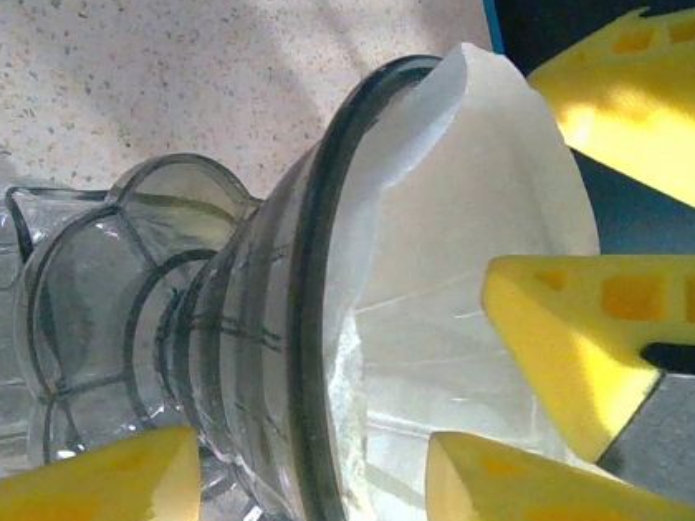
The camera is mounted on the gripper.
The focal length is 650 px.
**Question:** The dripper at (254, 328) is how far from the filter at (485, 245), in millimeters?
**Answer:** 72

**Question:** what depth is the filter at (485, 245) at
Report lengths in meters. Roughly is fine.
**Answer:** 0.15

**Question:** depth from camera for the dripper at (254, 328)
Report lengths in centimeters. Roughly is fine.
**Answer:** 9

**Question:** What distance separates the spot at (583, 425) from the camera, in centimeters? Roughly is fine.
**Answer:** 12

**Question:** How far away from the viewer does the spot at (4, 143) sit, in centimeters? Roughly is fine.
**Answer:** 22

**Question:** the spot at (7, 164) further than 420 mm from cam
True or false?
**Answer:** false

